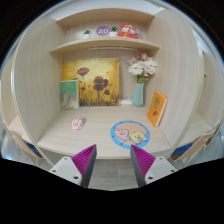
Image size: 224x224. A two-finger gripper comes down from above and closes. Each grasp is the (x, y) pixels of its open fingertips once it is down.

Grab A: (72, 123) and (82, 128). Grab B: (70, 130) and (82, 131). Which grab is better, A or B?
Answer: A

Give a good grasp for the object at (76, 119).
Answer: [[71, 124], [84, 124]]

